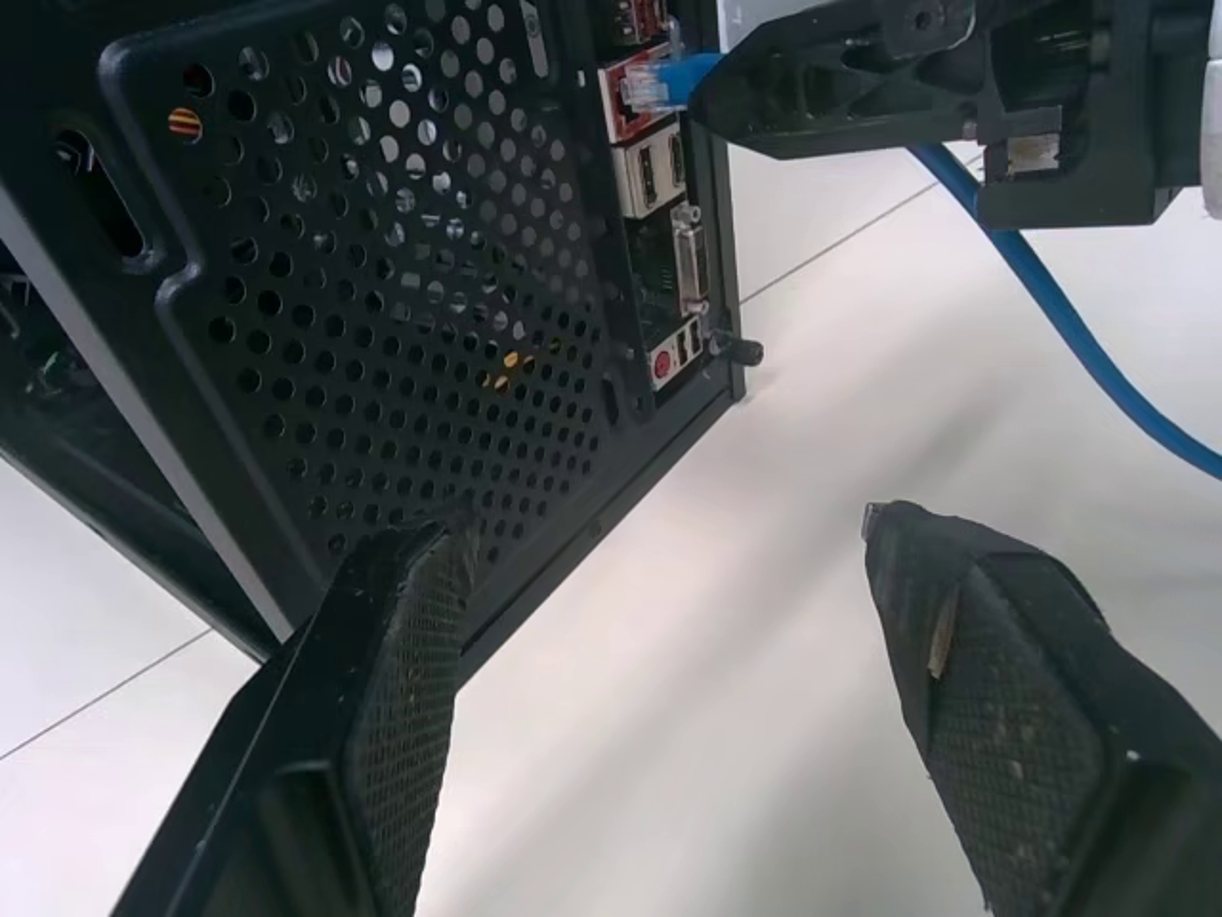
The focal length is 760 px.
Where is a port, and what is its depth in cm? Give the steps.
Location: (642, 163)
Endpoints: (644, 136), (658, 209)
Size in pixels = sqrt((658 - 644)^2 + (209 - 136)^2) = 74 px
Physical size: about 2.1 cm
Distance = focal length * physical size / size in pixels = 760 * 2.1 / 74 = 21.6 cm
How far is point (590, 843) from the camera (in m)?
0.17
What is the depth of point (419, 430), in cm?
17.9
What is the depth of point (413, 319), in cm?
16.8
